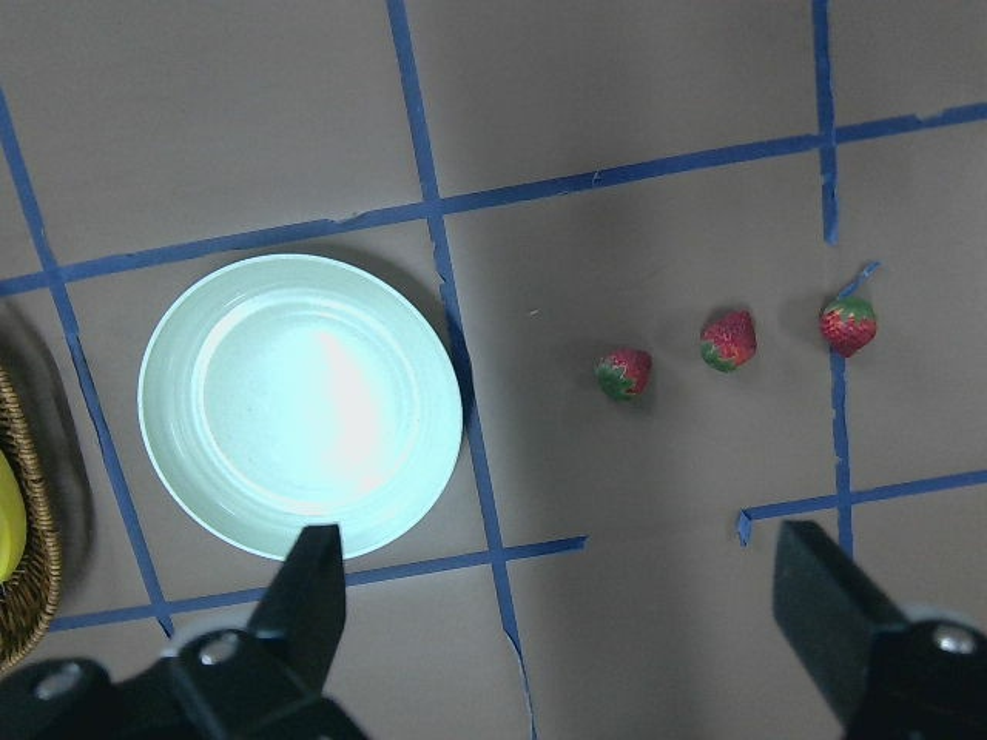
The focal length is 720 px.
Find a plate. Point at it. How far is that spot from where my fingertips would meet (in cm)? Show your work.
Where the fingertips would meet: at (558, 541), depth ≈ 15.9 cm
Plate: at (301, 404), depth ≈ 45.9 cm
Forward = object depth − fingertip depth = 45.9 − 15.9 = 30.0 cm
Right of the fingertips ≈ -14.1 cm
Down from the fingertips ≈ -1.4 cm
Distance = √(forward² + right² + down²) = √(30.0² + (-14.1)² + (-1.4)²) = 33.2 cm
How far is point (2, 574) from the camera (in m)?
0.45
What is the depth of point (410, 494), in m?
0.46
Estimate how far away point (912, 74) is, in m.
0.42
